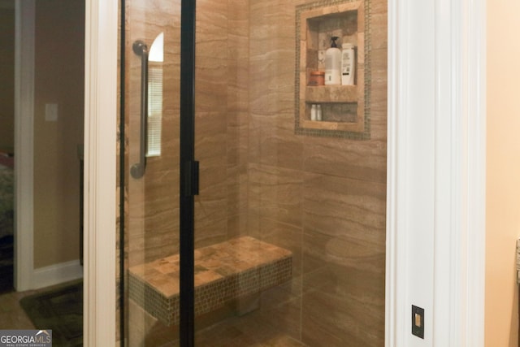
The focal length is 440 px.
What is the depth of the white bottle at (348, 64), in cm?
175.6
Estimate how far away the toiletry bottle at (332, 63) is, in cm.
183.5
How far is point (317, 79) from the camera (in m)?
1.930
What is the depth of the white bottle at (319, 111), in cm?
190.3
